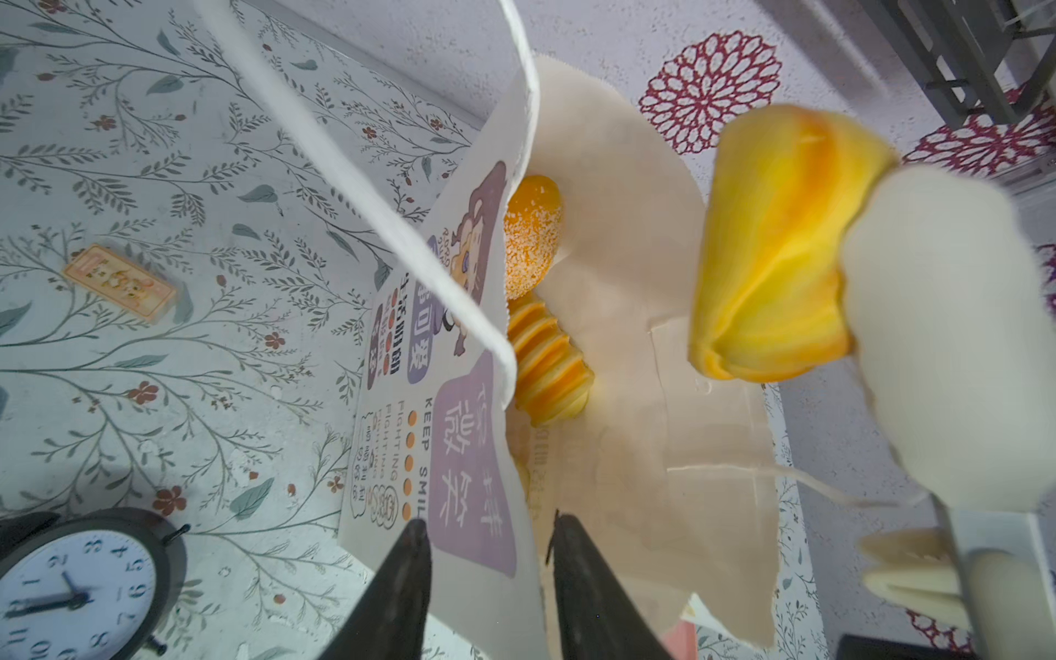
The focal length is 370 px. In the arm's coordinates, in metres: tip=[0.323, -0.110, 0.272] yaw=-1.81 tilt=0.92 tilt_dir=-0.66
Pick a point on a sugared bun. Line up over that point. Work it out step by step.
Sugared bun: at (531, 241)
Spot straight below the gripper: (350, 494)
Error right in the image ≈ 0.059 m
Error up in the image ≈ 0.134 m
Image right, in the arm's axes = (cos(yaw), sin(yaw)) = (cos(-1.81), sin(-1.81)) = (-0.237, -0.972)
Image up, in the arm's axes = (-sin(yaw), cos(yaw)) = (0.972, -0.237)
Move = error right × image right + error up × image up = 0.059 × (-0.237, -0.972) + 0.134 × (0.972, -0.237) = (0.116, -0.089) m
Goal = tip + move = (0.323, -0.110) + (0.116, -0.089) = (0.439, -0.199) m
Length of the move = √(0.116² + (-0.089)²) = 0.146 m
Lined up before moving (within 0.02 m)? 0.146 ≥ 0.02, so no
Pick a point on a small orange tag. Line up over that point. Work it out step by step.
Small orange tag: at (121, 281)
Spot straight below the gripper: (350, 494)
Error right in the image ≈ -0.175 m
Error up in the image ≈ 0.140 m
Image right, in the arm's axes = (cos(yaw), sin(yaw)) = (cos(-1.81), sin(-1.81)) = (-0.237, -0.972)
Image up, in the arm's axes = (-sin(yaw), cos(yaw)) = (0.972, -0.237)
Move = error right × image right + error up × image up = -0.175 × (-0.237, -0.972) + 0.140 × (0.972, -0.237) = (0.178, 0.137) m
Goal = tip + move = (0.323, -0.110) + (0.178, 0.137) = (0.501, 0.027) m
Length of the move = √(0.178² + 0.137²) = 0.225 m
Lined up before moving (within 0.02 m)? 0.225 ≥ 0.02, so no
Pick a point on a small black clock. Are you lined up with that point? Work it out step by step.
Small black clock: at (68, 582)
Spot straight below the gripper: (350, 494)
Error right in the image ≈ -0.150 m
Error up in the image ≈ -0.041 m
Image right, in the arm's axes = (cos(yaw), sin(yaw)) = (cos(-1.81), sin(-1.81)) = (-0.237, -0.972)
Image up, in the arm's axes = (-sin(yaw), cos(yaw)) = (0.972, -0.237)
Move = error right × image right + error up × image up = -0.150 × (-0.237, -0.972) + (-0.041) × (0.972, -0.237) = (-0.004, 0.156) m
Goal = tip + move = (0.323, -0.110) + (-0.004, 0.156) = (0.319, 0.046) m
Length of the move = √((-0.004)² + 0.156²) = 0.156 m
Lined up (within 0.02 m)? 0.156 ≥ 0.02, so no
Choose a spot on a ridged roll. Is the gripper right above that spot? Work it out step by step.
Ridged roll: at (548, 366)
Spot straight below the gripper: (350, 494)
Error right in the image ≈ 0.104 m
Error up in the image ≈ 0.080 m
Image right, in the arm's axes = (cos(yaw), sin(yaw)) = (cos(-1.81), sin(-1.81)) = (-0.237, -0.972)
Image up, in the arm's axes = (-sin(yaw), cos(yaw)) = (0.972, -0.237)
Move = error right × image right + error up × image up = 0.104 × (-0.237, -0.972) + 0.080 × (0.972, -0.237) = (0.053, -0.120) m
Goal = tip + move = (0.323, -0.110) + (0.053, -0.120) = (0.376, -0.230) m
Length of the move = √(0.053² + (-0.120)²) = 0.131 m
Lined up (within 0.02 m)? 0.131 ≥ 0.02, so no
